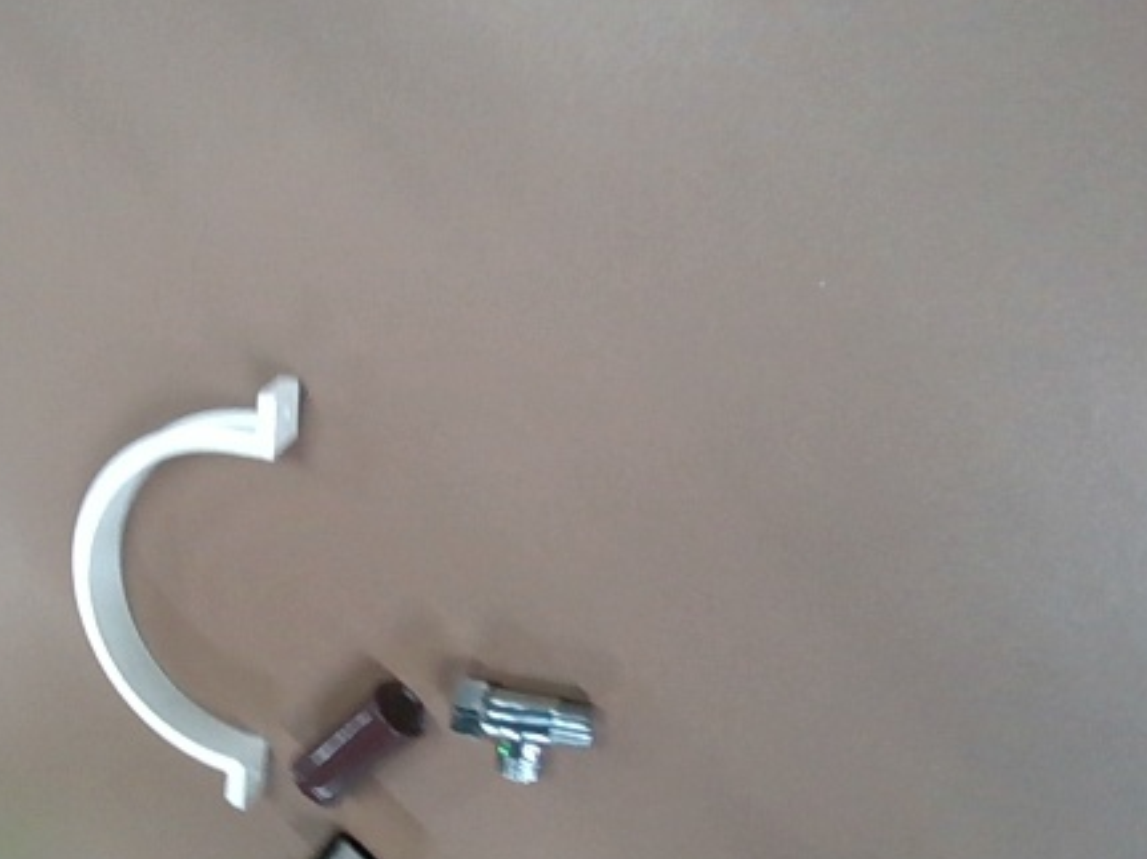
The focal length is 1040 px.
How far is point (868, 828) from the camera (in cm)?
42.4
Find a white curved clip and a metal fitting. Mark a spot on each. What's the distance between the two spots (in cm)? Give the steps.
White curved clip: pixel (251, 434), depth ≈ 41.0 cm
Metal fitting: pixel (530, 722), depth ≈ 42.8 cm
Offset in the image plane ≈ 16.1 cm
Depth offset = 42.8 − 41.0 = 1.8 cm
Distance = √(offset in the image plane² + depth offset²) = √(16.1² + 1.8²) = 16.2 cm
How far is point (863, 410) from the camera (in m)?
0.365
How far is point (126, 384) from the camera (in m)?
0.440
